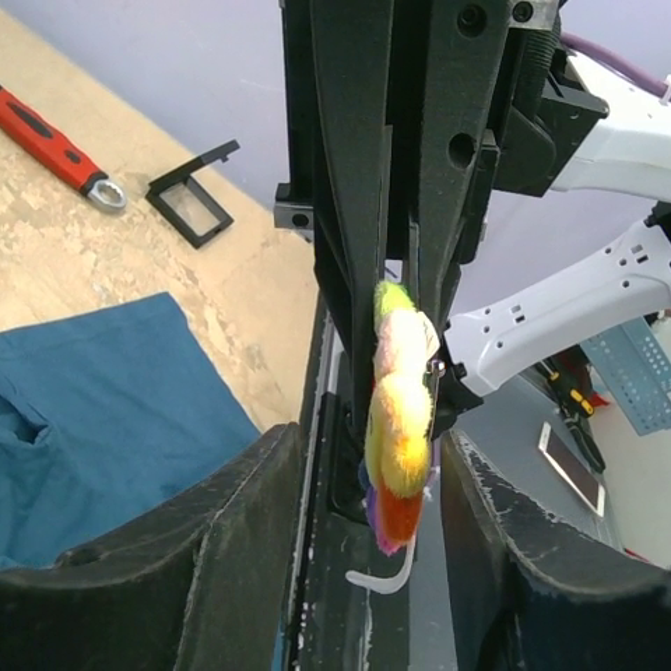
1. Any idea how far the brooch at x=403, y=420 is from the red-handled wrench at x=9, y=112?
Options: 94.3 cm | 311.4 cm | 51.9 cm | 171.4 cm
51.9 cm
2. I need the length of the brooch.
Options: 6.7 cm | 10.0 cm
6.7 cm
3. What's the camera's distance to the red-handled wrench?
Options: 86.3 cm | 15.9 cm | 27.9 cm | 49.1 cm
49.1 cm
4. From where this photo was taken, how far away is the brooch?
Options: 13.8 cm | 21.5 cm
13.8 cm
